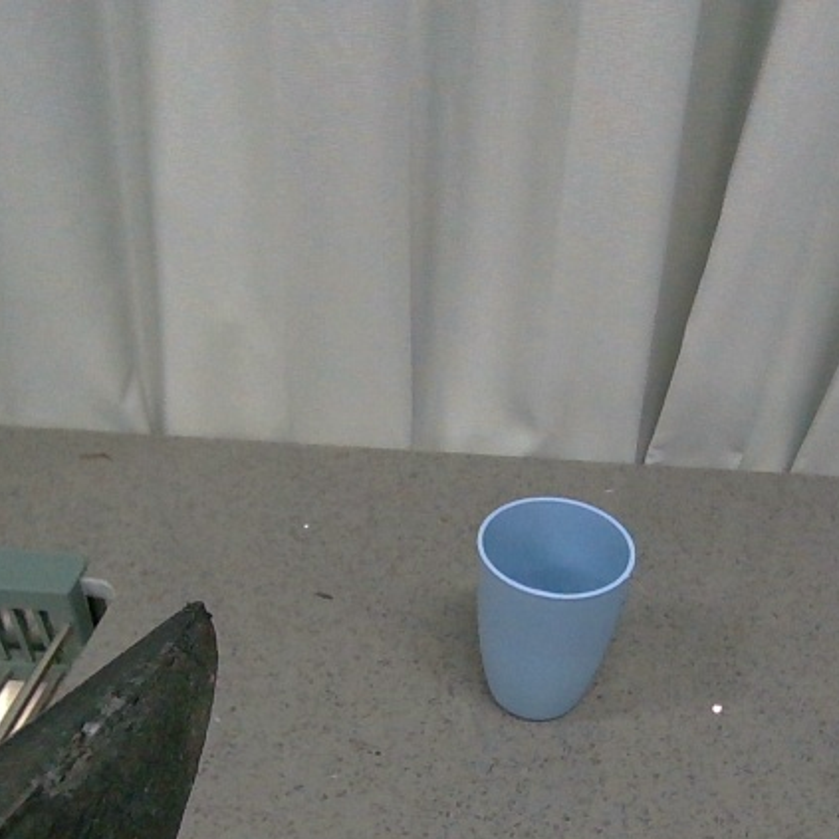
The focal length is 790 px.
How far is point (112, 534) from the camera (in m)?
0.544
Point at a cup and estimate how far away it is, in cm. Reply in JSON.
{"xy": [558, 556], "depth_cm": 43.9}
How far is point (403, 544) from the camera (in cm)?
55.3
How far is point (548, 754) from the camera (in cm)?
41.5
